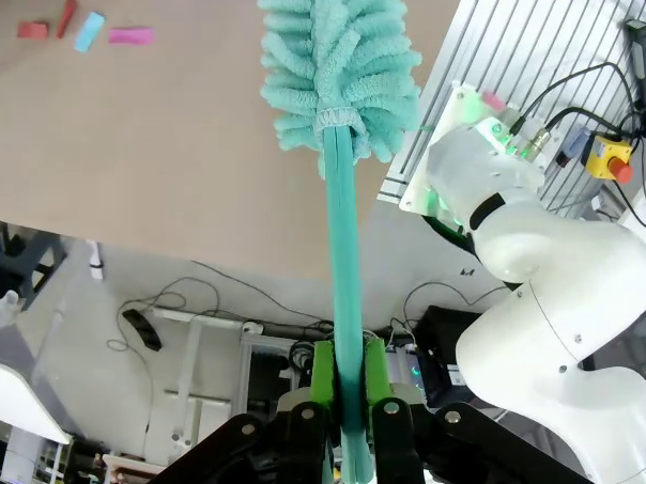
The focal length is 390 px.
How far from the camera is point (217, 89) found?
0.396 metres

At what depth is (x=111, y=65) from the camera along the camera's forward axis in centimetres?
36.1

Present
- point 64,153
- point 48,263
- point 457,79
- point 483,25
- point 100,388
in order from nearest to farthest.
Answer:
1. point 64,153
2. point 483,25
3. point 457,79
4. point 48,263
5. point 100,388

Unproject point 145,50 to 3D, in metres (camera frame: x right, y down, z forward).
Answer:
(-0.192, -0.209, 0.356)

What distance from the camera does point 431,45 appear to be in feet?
1.220

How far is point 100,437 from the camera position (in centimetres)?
342.1

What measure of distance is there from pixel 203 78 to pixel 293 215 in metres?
0.213

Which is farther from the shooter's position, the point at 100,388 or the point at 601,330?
the point at 100,388

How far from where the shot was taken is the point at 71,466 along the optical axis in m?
3.471

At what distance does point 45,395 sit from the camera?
9.291 feet

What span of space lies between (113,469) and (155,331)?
36.42 inches

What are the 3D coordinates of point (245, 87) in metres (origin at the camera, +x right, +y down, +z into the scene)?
(-0.085, -0.170, 0.397)

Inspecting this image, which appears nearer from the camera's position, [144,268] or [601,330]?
[601,330]

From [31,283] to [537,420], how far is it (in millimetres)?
1817

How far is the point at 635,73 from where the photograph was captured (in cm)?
48.3

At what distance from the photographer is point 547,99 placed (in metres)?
0.541

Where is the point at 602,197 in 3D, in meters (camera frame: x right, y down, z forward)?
(0.572, -0.096, 0.648)

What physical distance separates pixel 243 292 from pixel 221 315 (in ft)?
0.757

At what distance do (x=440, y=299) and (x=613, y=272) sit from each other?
1693 millimetres

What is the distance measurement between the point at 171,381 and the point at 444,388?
6.009 feet

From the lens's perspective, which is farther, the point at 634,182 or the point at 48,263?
the point at 48,263

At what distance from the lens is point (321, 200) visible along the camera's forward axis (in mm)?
500

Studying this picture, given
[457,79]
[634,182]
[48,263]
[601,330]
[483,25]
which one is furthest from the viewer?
[48,263]
